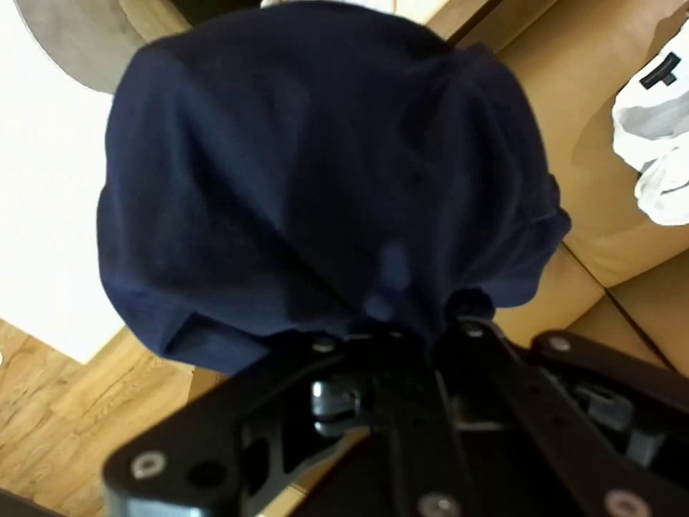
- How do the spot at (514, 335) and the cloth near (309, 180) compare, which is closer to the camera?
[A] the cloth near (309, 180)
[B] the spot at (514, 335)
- A
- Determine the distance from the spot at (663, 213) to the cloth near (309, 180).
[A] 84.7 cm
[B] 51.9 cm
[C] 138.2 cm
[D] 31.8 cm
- A
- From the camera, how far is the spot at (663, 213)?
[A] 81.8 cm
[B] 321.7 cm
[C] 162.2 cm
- A
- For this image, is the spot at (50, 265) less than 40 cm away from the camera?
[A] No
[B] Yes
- A
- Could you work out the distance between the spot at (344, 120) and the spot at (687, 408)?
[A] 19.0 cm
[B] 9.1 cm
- B
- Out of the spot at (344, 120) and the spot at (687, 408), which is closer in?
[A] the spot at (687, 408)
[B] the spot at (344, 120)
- A
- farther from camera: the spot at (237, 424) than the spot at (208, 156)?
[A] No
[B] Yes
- A
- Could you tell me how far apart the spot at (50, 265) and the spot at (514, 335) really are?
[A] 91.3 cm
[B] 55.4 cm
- A
